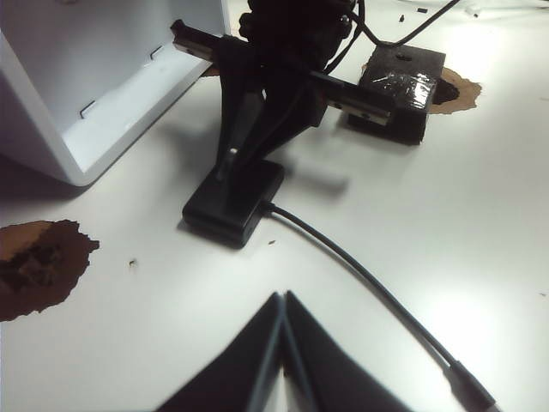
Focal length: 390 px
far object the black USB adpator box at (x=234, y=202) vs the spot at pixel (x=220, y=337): black USB adpator box at (x=234, y=202)
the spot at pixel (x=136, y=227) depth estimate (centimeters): 29.8
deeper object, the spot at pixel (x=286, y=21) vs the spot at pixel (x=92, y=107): spot at pixel (x=92, y=107)
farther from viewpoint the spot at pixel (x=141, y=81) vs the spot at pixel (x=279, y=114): spot at pixel (x=141, y=81)
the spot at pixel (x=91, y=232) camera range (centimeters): 29.7
